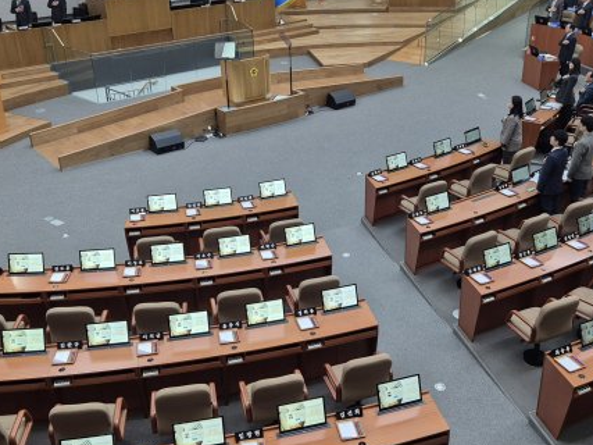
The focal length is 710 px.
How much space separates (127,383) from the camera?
647 cm

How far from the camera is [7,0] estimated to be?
54.8 feet

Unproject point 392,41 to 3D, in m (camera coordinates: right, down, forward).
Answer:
(2.50, -4.70, 18.15)

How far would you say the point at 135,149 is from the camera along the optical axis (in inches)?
513

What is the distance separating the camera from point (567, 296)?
23.3ft

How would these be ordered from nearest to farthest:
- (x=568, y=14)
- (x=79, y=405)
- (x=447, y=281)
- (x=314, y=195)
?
(x=79, y=405) → (x=447, y=281) → (x=314, y=195) → (x=568, y=14)

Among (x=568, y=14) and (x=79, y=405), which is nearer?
(x=79, y=405)

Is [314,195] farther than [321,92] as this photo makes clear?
No

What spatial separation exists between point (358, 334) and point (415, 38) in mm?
13396

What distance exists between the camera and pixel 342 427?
5526 mm

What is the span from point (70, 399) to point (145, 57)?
9410 millimetres

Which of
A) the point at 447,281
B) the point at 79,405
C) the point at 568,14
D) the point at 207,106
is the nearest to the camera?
the point at 79,405

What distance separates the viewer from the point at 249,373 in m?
6.80

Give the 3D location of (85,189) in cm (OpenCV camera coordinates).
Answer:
(-331, -52, 1144)

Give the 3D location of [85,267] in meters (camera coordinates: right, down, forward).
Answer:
(-2.30, 0.49, 7.95)

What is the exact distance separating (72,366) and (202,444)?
1677 mm

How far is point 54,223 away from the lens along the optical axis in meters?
10.4

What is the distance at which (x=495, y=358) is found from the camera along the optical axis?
7.25m

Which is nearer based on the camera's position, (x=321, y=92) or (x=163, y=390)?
(x=163, y=390)

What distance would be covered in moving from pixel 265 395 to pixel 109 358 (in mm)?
1544

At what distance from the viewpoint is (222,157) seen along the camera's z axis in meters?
12.7

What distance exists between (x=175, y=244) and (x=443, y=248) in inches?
130

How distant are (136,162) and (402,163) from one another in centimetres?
489
